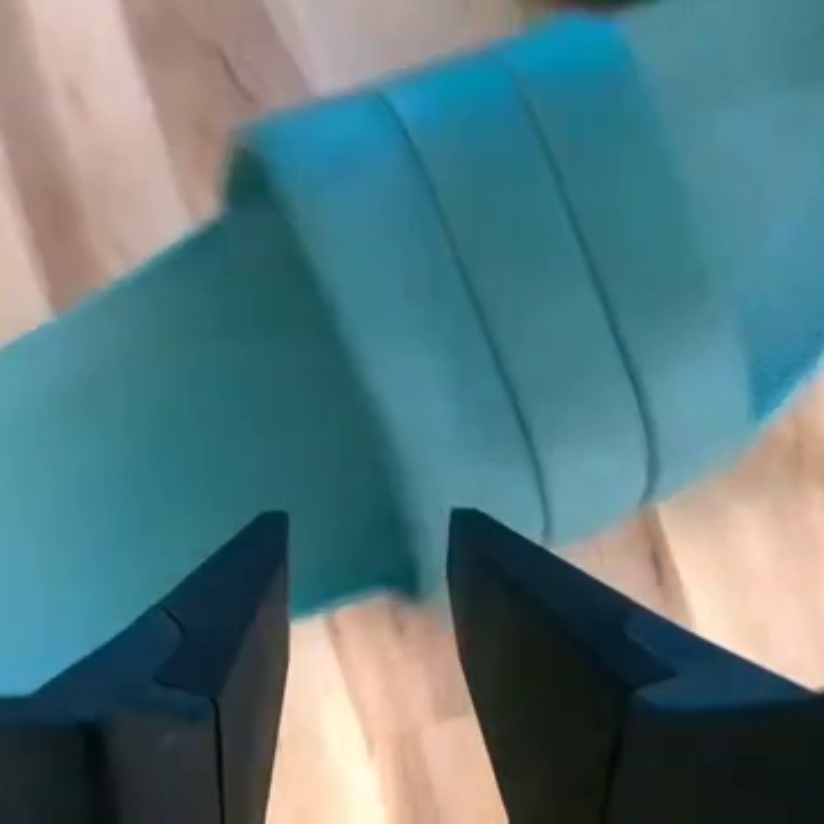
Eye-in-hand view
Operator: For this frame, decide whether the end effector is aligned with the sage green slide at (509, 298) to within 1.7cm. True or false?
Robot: false
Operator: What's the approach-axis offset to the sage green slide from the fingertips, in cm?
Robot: ~4.7cm
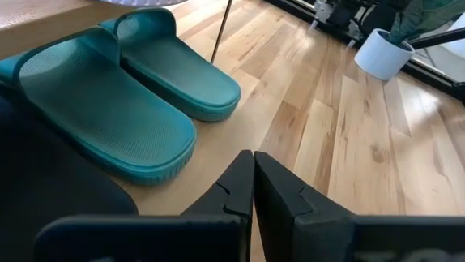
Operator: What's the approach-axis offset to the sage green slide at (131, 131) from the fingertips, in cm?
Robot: ~12.6cm
